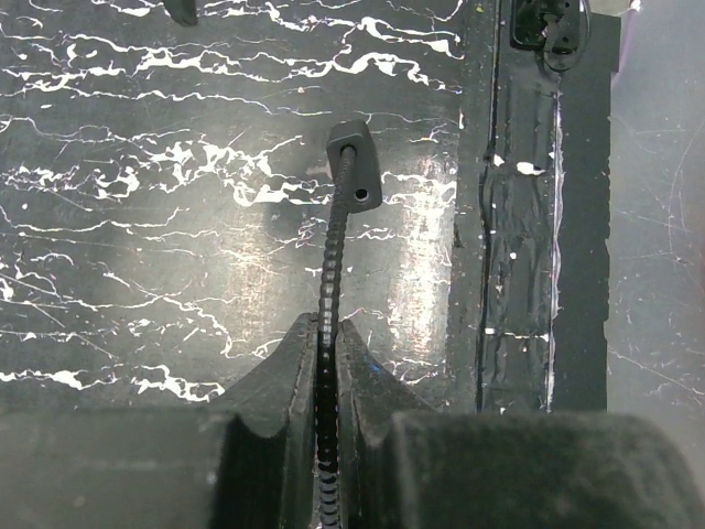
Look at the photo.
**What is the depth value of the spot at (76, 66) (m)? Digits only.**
0.464

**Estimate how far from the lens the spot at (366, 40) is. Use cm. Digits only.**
49.1

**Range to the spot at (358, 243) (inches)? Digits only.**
18.1

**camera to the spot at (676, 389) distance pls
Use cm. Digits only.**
46.0

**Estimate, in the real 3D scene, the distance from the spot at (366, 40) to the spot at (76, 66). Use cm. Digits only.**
29.3

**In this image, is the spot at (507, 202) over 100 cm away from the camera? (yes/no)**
No.

